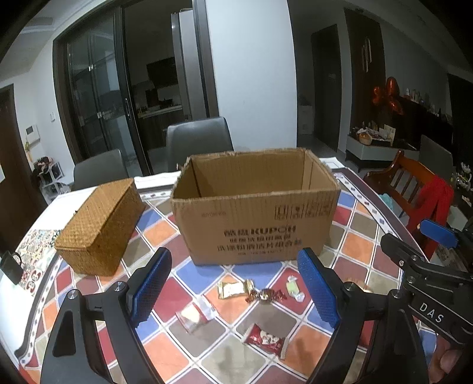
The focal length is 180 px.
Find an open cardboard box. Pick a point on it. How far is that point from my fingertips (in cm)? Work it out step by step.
Where the fingertips would meet: pixel (234, 248), depth ~ 13.1 cm
Open cardboard box: pixel (257, 213), depth ~ 23.1 cm
Ahead = object depth - fingertip depth = 23.1 - 13.1 = 10.0 cm
Right of the fingertips ~ 3.0 cm
Down from the fingertips ~ -1.9 cm
Straight-line distance = sqrt(ahead**2 + right**2 + down**2) = sqrt(10.0**2 + 3.0**2 + (-1.9)**2) = 10.6 cm
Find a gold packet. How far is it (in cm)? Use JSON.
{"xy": [232, 289], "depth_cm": 26.5}
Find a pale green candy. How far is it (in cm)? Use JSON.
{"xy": [294, 287], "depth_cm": 25.1}
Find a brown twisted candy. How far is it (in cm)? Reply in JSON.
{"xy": [265, 295], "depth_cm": 24.2}
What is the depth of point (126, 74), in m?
1.02
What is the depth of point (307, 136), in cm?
317.9
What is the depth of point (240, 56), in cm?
96.9
